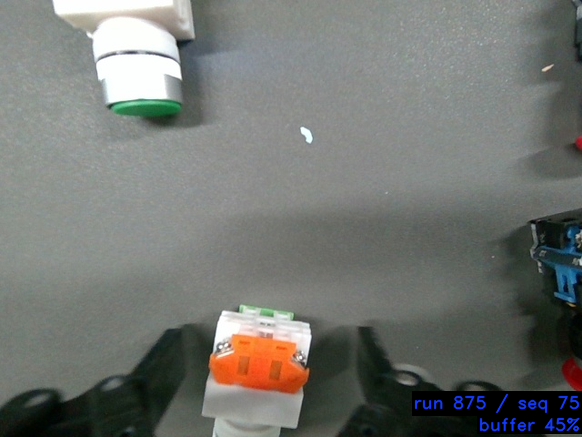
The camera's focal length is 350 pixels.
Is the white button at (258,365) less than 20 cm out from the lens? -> Yep
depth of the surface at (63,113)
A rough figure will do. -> 14 cm
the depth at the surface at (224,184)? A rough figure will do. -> 15 cm
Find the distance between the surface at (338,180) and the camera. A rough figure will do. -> 15 cm
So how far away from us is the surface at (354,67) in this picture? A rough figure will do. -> 14 cm
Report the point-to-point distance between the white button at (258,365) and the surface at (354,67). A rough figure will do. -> 12 cm
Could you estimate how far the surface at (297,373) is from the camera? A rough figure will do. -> 13 cm
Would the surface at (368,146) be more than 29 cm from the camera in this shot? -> Nope
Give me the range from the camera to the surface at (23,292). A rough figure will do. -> 15 cm
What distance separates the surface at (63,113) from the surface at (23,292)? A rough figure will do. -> 8 cm
